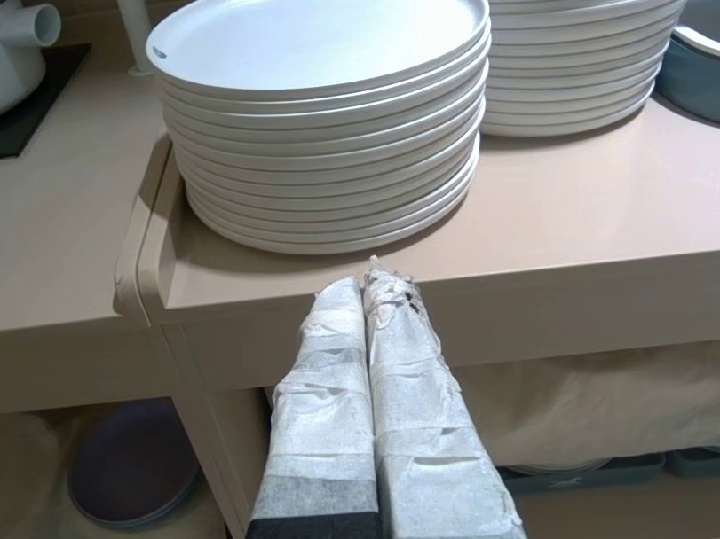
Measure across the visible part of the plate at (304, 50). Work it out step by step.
Actual span ≈ 20.9 cm
Edge pixels: (147, 50), (466, 50)
Apparent span = 466 - 147 = 319 px
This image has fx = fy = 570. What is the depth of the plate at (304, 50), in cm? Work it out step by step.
Distance = focal length * actual span / apparent span = 570 * 20.9 / 319 = 37.3 cm
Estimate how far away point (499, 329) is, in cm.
40.7
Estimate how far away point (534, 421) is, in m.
0.638
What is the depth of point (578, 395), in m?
0.630
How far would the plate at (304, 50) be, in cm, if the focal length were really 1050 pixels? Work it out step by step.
Distance = focal length * actual span / apparent span = 1050 * 20.9 / 319 = 68.8 cm
